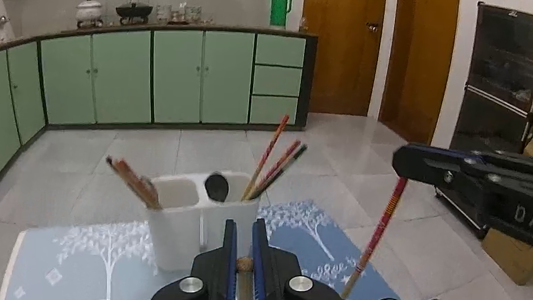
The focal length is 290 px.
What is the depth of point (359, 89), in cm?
283.2
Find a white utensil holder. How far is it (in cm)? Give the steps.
Position in the image: (189, 227)
Opposite edges: (148, 225), (256, 217)
Size in the image = sqrt((256 - 148)**2 + (225 - 217)**2) = 108 px
Real size ~ 14.1 cm
Distance = focal length * real size / size in the image = 290 * 14.1 / 108 = 37.9 cm
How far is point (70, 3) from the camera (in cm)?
205.5
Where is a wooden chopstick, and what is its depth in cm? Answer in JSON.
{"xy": [266, 184], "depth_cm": 36.2}
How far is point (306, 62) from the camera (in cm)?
208.0
